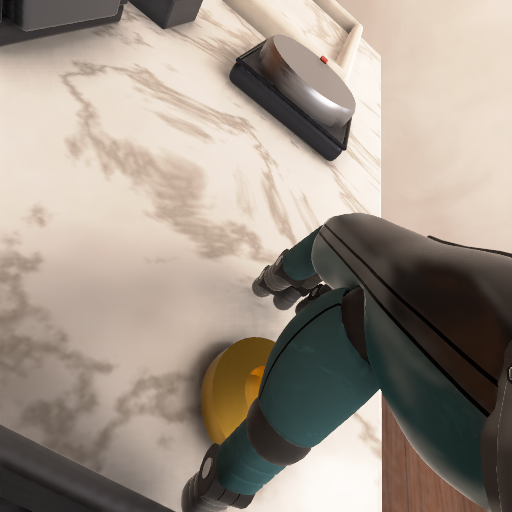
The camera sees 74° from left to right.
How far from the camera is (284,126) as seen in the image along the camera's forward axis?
42.8cm

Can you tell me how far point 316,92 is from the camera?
0.400 metres

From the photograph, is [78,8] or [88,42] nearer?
[78,8]

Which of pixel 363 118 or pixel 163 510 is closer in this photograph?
pixel 163 510

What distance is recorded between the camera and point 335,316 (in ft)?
0.287

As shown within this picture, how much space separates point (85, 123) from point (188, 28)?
0.905ft

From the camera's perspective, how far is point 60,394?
0.479 ft

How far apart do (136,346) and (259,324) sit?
0.084m

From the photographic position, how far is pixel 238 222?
10.82 inches

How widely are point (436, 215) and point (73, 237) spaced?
1.958m

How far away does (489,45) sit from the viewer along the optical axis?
1314mm

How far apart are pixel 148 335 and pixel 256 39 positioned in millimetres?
554

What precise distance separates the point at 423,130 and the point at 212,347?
1713mm

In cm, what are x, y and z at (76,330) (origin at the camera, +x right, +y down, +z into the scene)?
(-8.7, 3.6, 16.4)

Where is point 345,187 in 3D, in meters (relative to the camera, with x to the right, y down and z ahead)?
(0.114, -0.087, 0.428)

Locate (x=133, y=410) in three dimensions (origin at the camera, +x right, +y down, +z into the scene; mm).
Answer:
(-58, 73, 158)

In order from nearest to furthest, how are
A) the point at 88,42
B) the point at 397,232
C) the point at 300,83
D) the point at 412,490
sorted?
the point at 397,232
the point at 88,42
the point at 300,83
the point at 412,490

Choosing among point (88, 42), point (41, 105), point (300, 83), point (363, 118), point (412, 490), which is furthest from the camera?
point (412, 490)

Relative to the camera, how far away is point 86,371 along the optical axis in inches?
6.15

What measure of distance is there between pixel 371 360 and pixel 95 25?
14.73 inches

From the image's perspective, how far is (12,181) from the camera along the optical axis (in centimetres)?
18.8

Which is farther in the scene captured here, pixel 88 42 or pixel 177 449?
pixel 88 42

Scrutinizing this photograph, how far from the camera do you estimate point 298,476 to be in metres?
0.184
